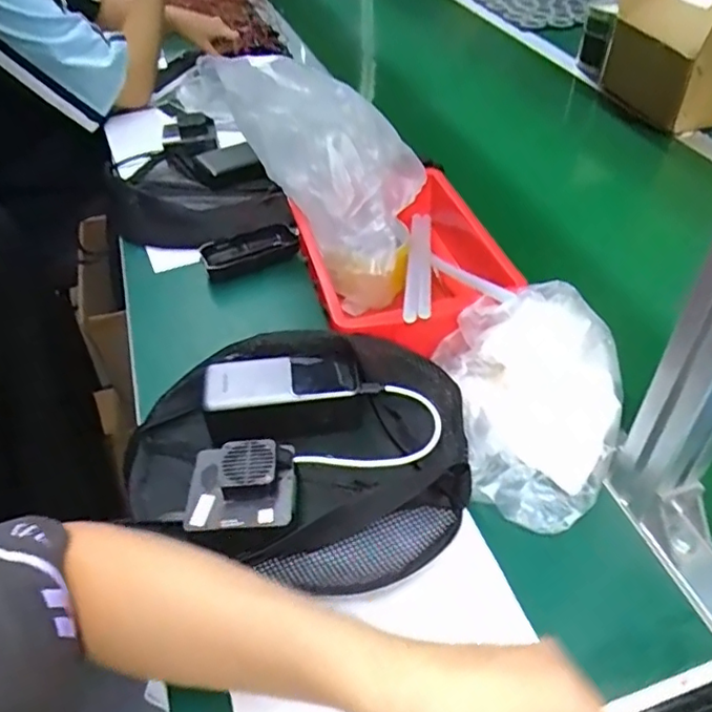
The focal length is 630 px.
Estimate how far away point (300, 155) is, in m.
0.55
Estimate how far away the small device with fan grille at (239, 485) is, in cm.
46.1
